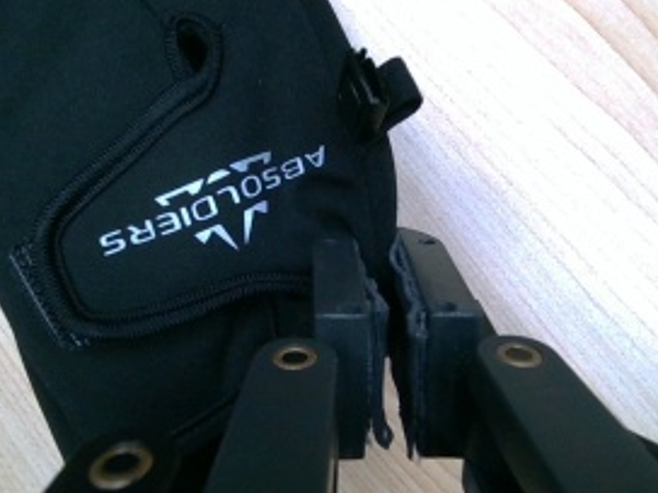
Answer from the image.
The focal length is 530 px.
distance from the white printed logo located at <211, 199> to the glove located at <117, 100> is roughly 2.7 centimetres
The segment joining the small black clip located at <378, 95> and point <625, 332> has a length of 11.2 centimetres.
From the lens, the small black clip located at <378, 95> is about 9.1 centimetres away.
